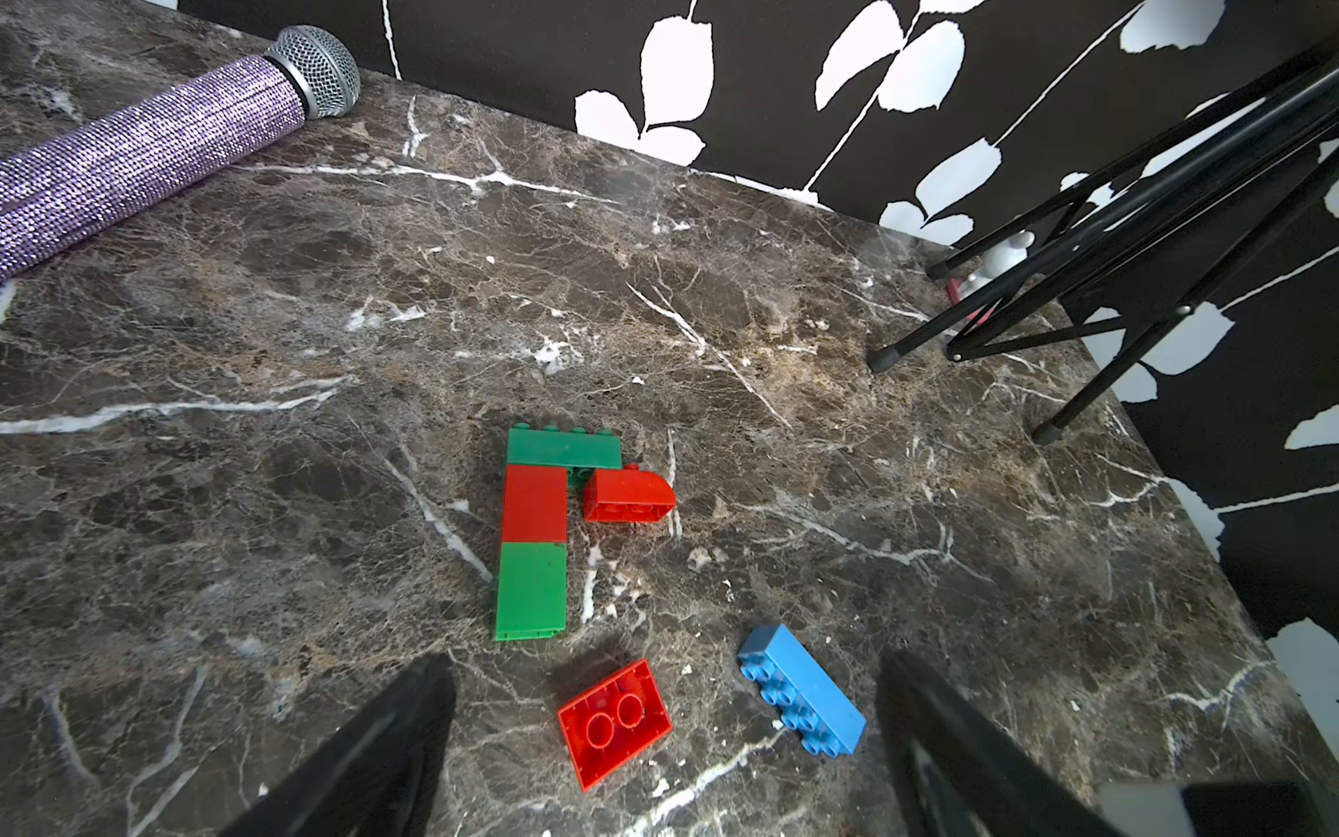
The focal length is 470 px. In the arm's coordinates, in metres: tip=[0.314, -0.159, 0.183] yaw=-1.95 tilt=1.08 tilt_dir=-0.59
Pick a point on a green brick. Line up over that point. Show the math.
Green brick: pixel (532, 573)
Going straight down, the gripper lands at: (533, 706)
Gap right in the image: about -0.012 m
Gap up in the image: about 0.050 m
Image right, in the arm's axes = (cos(yaw), sin(yaw)) = (cos(-1.95), sin(-1.95)) = (-0.370, -0.929)
Image up, in the arm's axes = (-sin(yaw), cos(yaw)) = (0.929, -0.370)
Move = gap right * image right + gap up * image up = -0.012 * (-0.370, -0.929) + 0.050 * (0.929, -0.370) = (0.051, -0.007) m
Target = tip + move = (0.314, -0.159) + (0.051, -0.007) = (0.365, -0.166) m
Length of the move = sqrt(0.051^2 + (-0.007)^2) = 0.051 m
Lined up before moving (within 0.02 m)? 0.051 >= 0.02, so no
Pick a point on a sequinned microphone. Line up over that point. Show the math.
Sequinned microphone: pixel (262, 91)
Going straight down, the gripper lands at: (533, 706)
Gap right in the image: about -0.214 m
Gap up in the image: about 0.303 m
Image right, in the arm's axes = (cos(yaw), sin(yaw)) = (cos(-1.95), sin(-1.95)) = (-0.370, -0.929)
Image up, in the arm's axes = (-sin(yaw), cos(yaw)) = (0.929, -0.370)
Move = gap right * image right + gap up * image up = -0.214 * (-0.370, -0.929) + 0.303 * (0.929, -0.370) = (0.361, 0.087) m
Target = tip + move = (0.314, -0.159) + (0.361, 0.087) = (0.675, -0.072) m
Length of the move = sqrt(0.361^2 + 0.087^2) = 0.371 m
Lined up before moving (within 0.02 m)? 0.371 >= 0.02, so no
